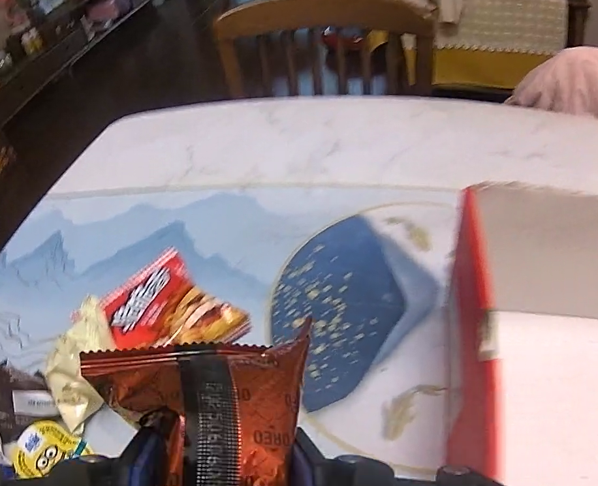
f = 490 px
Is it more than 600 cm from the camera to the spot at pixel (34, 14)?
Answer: no
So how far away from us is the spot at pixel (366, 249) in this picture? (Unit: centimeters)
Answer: ~39.8 cm
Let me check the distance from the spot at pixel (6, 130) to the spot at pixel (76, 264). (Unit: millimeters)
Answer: ~2556 mm
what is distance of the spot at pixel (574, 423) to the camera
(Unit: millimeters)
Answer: ~266 mm
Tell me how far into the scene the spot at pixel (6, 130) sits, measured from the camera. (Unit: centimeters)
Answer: ~240.4 cm
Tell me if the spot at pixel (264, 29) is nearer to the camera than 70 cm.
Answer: no
